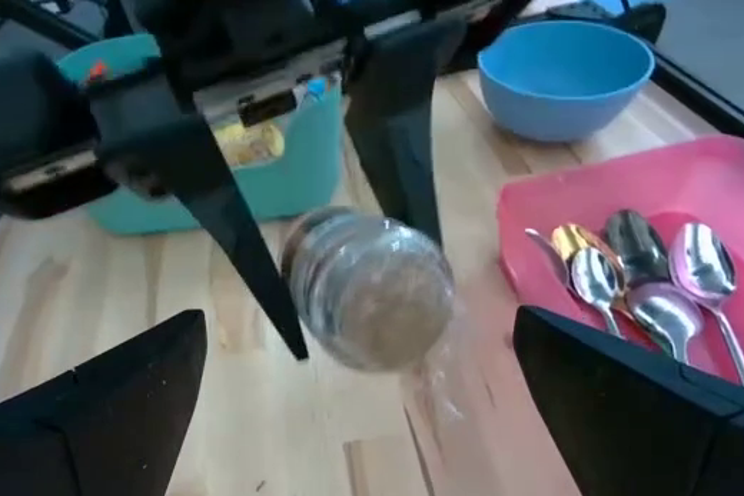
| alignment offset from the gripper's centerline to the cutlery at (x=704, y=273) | 10 inches right, 3 inches down |
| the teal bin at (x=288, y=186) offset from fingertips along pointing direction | 12 inches |
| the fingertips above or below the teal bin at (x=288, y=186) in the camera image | below |
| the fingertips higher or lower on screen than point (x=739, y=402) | higher |
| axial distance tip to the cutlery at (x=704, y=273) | 8 inches |
